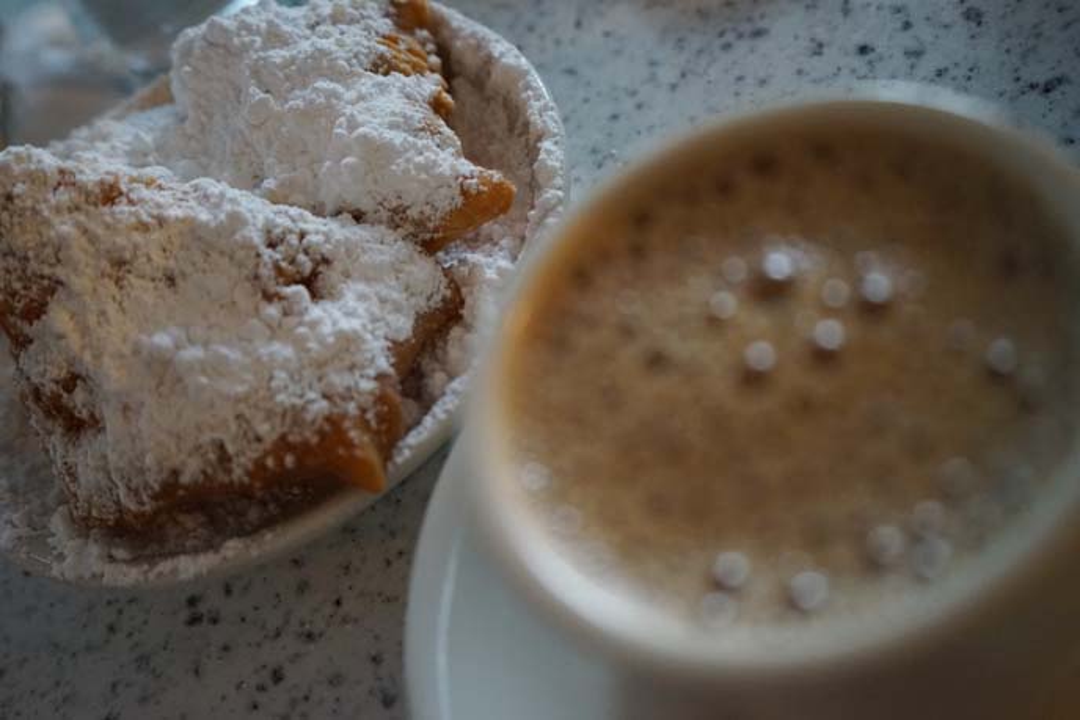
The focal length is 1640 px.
The distance between the lens and the coffee is 21.5 cm.
The estimated width of the coffee is 7.8 cm.
